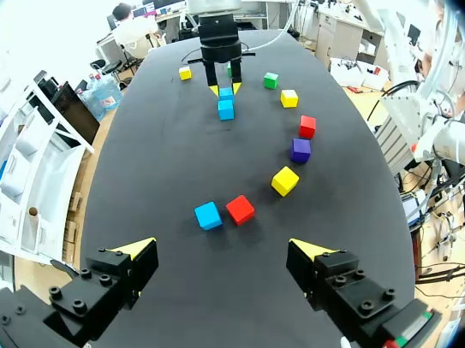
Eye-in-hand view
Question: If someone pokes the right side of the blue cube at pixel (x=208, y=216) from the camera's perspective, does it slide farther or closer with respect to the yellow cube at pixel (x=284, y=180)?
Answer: farther

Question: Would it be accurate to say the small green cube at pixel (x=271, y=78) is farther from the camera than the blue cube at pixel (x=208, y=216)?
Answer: yes

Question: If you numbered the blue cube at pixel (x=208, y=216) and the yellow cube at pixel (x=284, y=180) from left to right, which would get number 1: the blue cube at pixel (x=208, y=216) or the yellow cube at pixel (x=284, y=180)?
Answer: the blue cube

